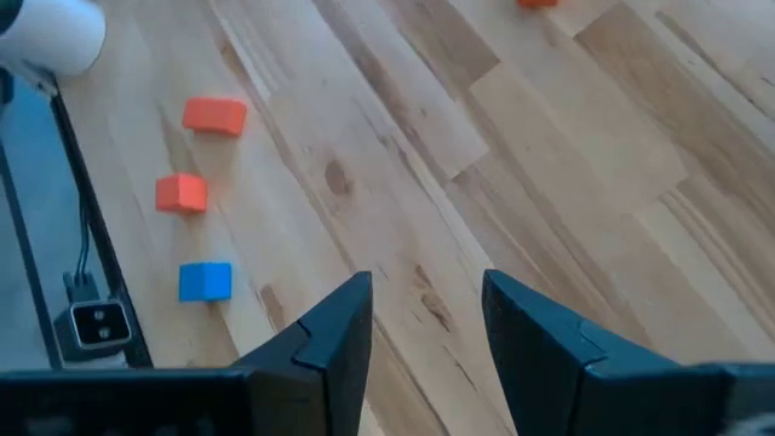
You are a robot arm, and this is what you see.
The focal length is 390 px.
breadth of the red-orange bar block at pixel (x=213, y=115) (millimetres) ... 32
